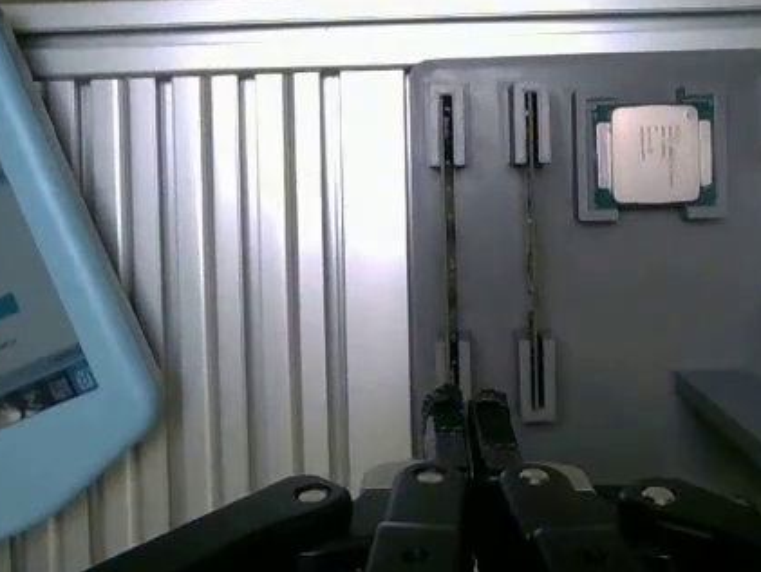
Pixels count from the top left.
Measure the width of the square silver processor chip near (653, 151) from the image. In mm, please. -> 48
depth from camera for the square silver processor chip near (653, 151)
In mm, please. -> 303
